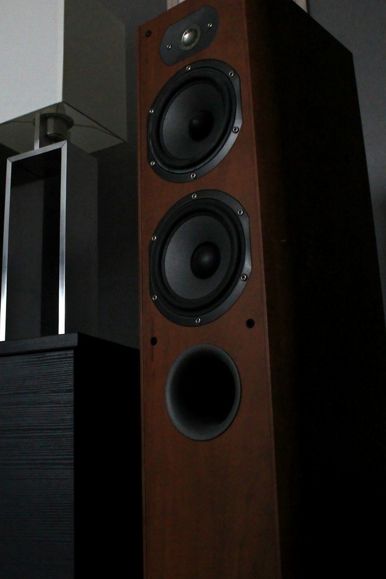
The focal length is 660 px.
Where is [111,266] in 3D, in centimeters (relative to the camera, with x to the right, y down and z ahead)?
(-17, -5, 140)

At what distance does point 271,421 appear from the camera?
0.64 m

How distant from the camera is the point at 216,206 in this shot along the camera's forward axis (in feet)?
2.37

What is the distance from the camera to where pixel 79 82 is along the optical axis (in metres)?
1.14

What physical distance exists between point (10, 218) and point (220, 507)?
62 centimetres

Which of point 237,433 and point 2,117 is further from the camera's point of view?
point 2,117

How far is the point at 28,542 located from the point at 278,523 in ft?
1.08

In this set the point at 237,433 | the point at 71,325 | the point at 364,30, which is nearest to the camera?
the point at 237,433

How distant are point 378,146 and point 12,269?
2.19 ft

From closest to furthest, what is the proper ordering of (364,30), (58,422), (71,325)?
(58,422) → (71,325) → (364,30)

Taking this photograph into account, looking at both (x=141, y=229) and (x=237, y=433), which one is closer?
(x=237, y=433)

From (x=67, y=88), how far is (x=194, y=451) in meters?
0.69

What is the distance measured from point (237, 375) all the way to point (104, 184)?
2.89 ft

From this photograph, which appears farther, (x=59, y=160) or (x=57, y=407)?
(x=59, y=160)

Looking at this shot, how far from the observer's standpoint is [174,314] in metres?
0.73

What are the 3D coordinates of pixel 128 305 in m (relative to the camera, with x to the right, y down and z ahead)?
(-0.13, 0.03, 1.36)

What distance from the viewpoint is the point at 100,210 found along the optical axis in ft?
4.71

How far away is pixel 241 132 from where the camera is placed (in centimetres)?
72

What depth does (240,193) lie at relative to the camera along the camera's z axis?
0.71 metres

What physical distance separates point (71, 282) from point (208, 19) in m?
0.44

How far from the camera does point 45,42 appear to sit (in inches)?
44.5

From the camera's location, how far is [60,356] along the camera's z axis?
81 centimetres

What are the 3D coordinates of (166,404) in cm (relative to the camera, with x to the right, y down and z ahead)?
(-3, 12, 72)
